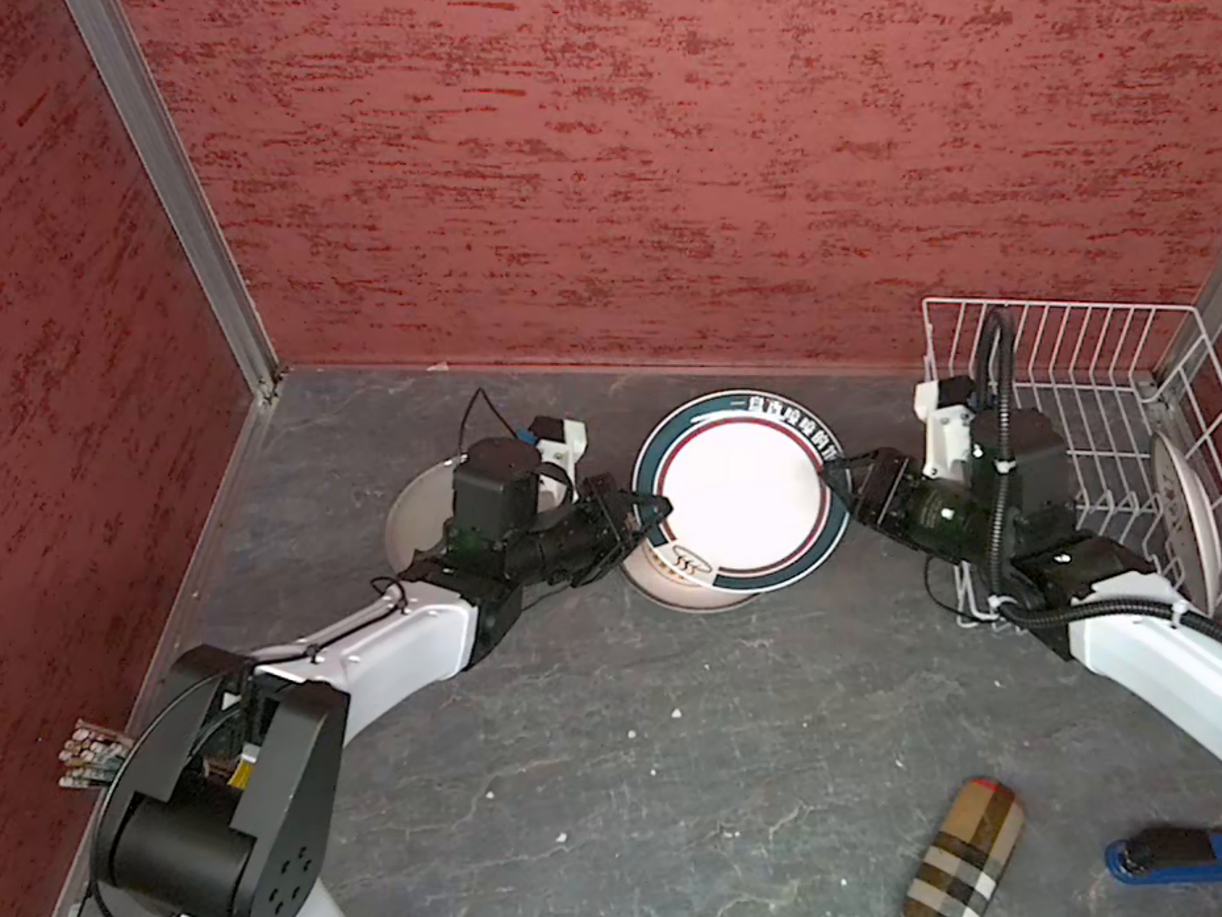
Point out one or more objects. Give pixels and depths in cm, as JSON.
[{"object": "plaid glasses case", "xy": [962, 863], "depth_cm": 81.8}]
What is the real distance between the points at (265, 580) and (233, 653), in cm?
58.9
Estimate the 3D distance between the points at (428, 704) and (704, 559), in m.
0.323
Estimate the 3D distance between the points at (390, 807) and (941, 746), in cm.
52.4
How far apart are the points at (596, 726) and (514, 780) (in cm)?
9.2
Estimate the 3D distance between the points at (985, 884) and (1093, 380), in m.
0.678
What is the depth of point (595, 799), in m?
0.889
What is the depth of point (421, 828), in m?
0.868
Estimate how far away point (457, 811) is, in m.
0.879
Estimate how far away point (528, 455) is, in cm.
74.1
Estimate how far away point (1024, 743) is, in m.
0.929
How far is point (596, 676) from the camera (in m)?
0.970
